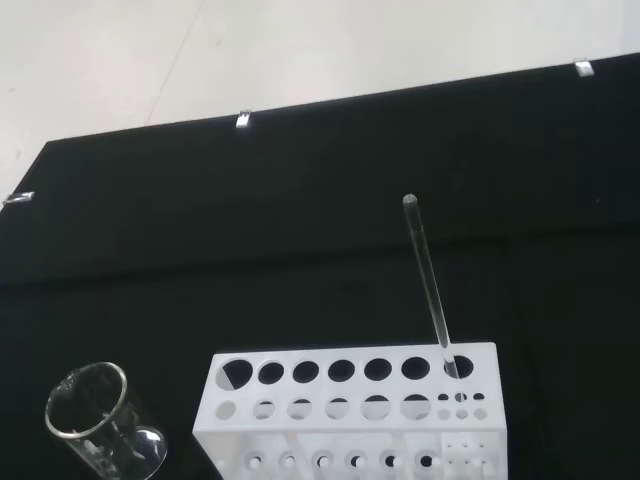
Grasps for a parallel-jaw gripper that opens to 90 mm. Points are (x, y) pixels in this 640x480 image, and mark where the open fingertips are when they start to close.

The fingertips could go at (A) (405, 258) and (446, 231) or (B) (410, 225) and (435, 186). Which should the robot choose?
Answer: A

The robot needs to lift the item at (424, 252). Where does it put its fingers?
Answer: [[410, 255], [434, 223]]

